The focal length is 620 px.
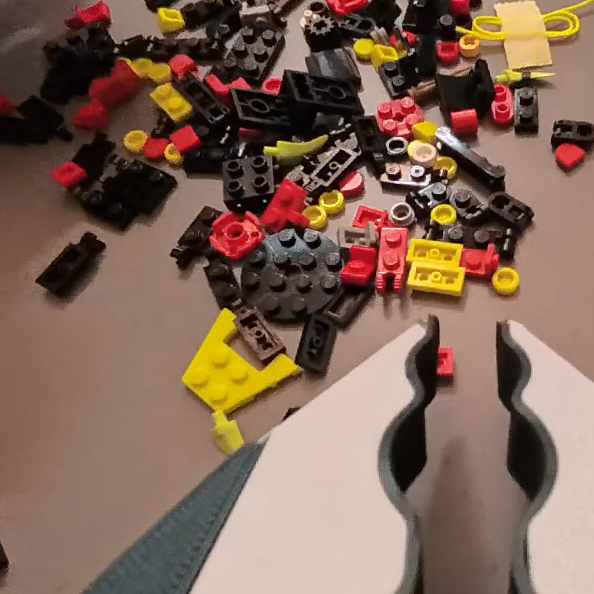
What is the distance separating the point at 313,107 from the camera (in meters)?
0.219

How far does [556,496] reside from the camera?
0.076m

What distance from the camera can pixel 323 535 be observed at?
7.8cm

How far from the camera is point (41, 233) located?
0.238m

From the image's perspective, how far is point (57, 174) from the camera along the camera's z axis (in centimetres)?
23.7
